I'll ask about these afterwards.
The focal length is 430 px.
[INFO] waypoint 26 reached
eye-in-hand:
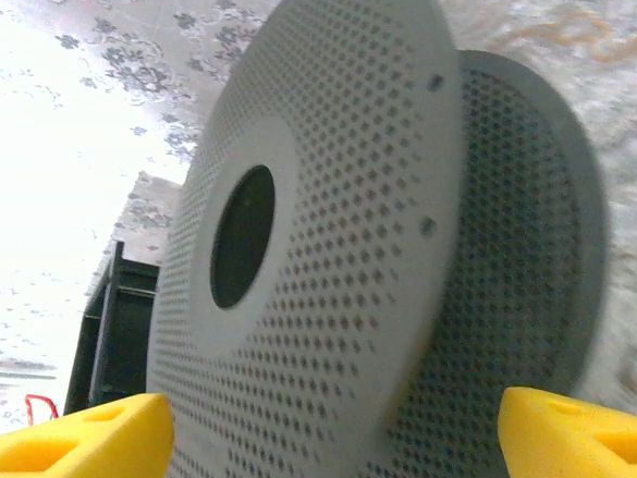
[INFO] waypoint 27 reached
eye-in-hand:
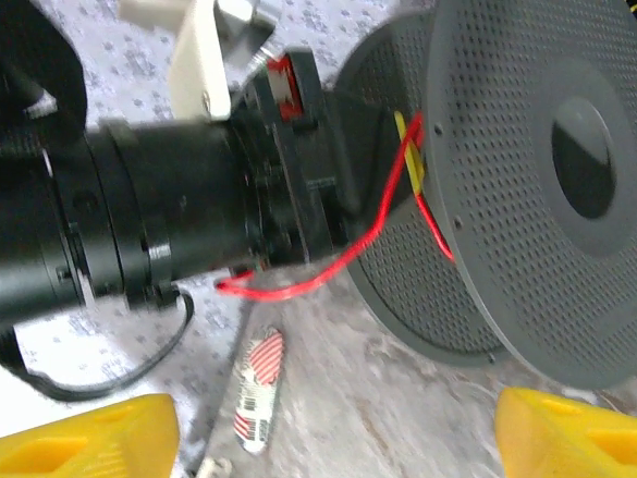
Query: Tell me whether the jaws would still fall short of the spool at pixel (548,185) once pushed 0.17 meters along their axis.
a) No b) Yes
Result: a)
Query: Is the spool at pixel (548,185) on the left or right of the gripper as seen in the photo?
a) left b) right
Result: b)
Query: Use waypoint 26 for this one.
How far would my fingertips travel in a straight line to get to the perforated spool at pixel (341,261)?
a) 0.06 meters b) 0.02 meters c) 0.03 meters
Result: c)
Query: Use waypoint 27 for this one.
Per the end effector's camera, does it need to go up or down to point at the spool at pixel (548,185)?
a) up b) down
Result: a)
